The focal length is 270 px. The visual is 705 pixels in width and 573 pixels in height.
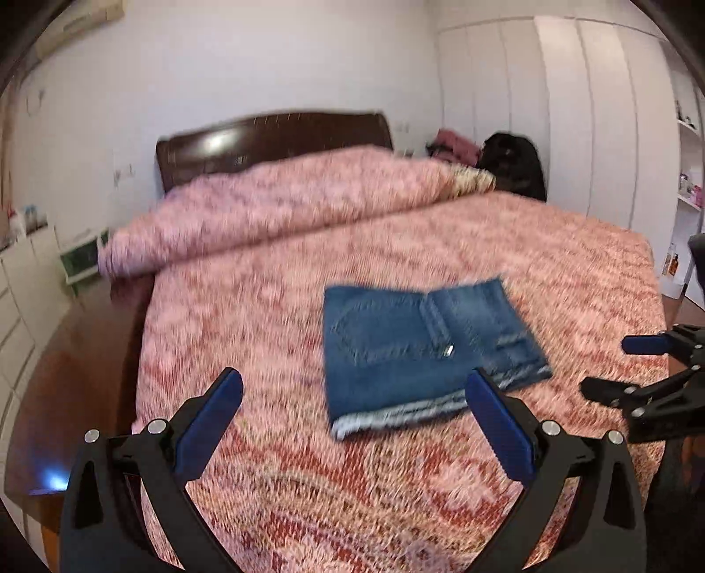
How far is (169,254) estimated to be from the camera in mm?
665

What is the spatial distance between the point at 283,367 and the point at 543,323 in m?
0.384

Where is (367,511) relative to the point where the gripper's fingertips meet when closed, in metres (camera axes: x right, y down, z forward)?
(0.012, 0.135, 0.034)

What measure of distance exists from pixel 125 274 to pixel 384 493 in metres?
0.899

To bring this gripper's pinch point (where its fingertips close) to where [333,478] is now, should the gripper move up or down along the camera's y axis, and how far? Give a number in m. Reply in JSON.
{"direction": "down", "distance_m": 0.121}

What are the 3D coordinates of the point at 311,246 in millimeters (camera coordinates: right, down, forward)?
(-108, -131, 700)

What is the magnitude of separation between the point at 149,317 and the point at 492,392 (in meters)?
0.581

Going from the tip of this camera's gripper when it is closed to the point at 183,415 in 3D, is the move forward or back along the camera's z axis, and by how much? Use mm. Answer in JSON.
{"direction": "back", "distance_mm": 61}

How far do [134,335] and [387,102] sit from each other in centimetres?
251.3

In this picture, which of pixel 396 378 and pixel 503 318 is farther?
pixel 503 318

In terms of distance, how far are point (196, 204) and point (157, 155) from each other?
0.817 metres

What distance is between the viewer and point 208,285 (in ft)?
1.768

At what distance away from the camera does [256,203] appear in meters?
0.853

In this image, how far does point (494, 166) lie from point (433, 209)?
1475 millimetres

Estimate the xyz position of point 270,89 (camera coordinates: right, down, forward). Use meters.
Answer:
(-0.586, -1.483, 1.471)

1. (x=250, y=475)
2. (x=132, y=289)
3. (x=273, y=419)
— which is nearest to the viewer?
(x=250, y=475)

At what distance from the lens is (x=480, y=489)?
0.533ft

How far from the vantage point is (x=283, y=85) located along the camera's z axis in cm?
150.3

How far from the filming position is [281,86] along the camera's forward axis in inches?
58.92

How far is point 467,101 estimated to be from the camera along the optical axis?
201.8cm

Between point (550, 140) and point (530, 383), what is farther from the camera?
point (550, 140)

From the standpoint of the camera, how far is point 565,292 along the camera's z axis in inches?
16.21

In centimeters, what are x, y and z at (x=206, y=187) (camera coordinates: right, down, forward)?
(-71.9, -53.7, 112.4)

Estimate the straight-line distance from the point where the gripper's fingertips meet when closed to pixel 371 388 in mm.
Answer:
139

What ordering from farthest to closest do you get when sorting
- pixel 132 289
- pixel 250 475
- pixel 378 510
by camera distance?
pixel 132 289 > pixel 250 475 > pixel 378 510

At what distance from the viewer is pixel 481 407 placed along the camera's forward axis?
0.092 m

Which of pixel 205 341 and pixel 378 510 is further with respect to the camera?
pixel 205 341
